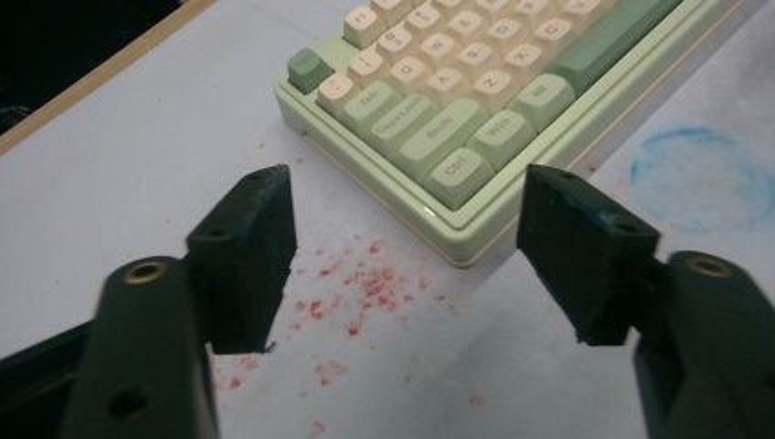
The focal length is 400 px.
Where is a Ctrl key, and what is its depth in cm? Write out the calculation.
Position in the image: (463, 171)
Endpoints: (438, 198), (479, 157)
Size in the image = sqrt((479 - 438)^2 + (198 - 157)^2) = 58 px
Actual size: about 2.2 cm
Depth = focal length * actual size / size in the image = 400 * 2.2 / 58 = 15.2 cm
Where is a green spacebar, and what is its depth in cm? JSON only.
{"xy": [593, 53], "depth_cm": 15.8}
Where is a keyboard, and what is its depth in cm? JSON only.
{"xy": [456, 90], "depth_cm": 17.0}
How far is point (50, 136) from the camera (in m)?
0.317
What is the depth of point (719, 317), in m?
0.060
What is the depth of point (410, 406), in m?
0.137
